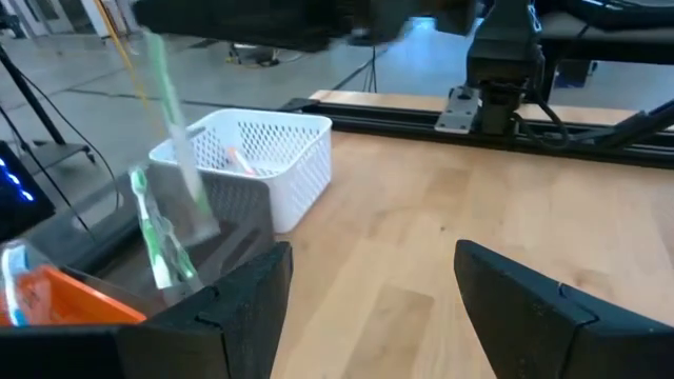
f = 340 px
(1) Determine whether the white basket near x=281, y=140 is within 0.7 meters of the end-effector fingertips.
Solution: Yes
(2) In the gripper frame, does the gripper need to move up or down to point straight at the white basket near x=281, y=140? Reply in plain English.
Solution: To aim directly at the white basket near x=281, y=140, the end effector must shift, in its own frame, down.
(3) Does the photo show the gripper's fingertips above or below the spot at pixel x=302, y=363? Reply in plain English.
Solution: In the photo, the gripper's fingertips are above the spot at pixel x=302, y=363.
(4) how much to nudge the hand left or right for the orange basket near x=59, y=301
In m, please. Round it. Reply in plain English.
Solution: To be in line with the orange basket near x=59, y=301, the fingertips should slide 0.27 meters to the left.
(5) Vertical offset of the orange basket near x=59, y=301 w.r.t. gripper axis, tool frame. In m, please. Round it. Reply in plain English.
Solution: From the hand camera's perspective, the orange basket near x=59, y=301 is offset from the gripper centerline by 0.15 meters down.
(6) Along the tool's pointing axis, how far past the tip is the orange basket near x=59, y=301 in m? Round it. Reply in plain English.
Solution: Looking down the gripper's axis, the fingertips are behind the orange basket near x=59, y=301 by 0.16 meters.
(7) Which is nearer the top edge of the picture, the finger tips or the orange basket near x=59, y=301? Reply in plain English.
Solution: The finger tips are nearer the top of the picture than the orange basket near x=59, y=301.
